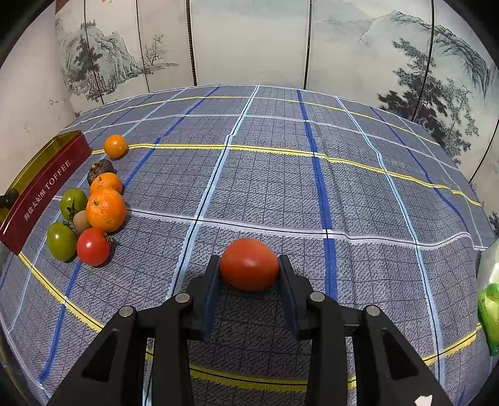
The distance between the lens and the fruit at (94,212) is 12.3 centimeters.
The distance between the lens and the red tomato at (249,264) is 10.1 centimeters.
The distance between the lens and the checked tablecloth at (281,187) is 17.6 centimeters.
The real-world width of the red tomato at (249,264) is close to 3.4 centimeters.
